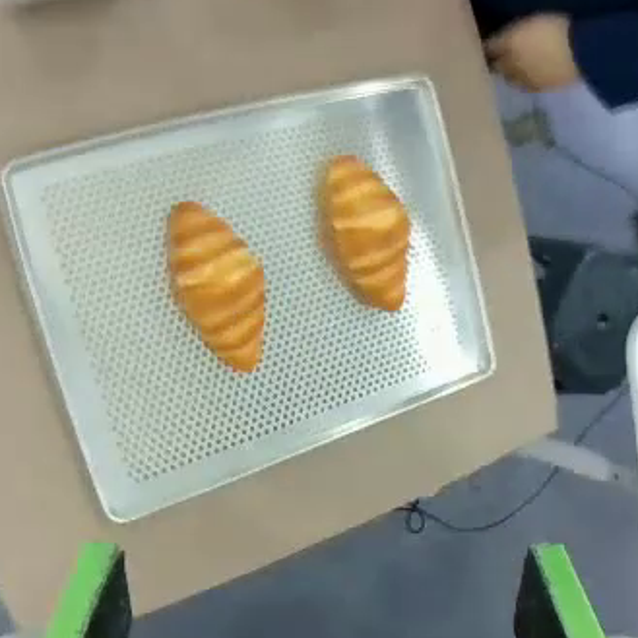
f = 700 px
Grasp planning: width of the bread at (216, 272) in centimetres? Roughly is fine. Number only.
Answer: 7
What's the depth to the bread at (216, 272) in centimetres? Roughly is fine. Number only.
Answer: 54
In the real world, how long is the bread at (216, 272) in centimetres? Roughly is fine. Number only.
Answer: 13
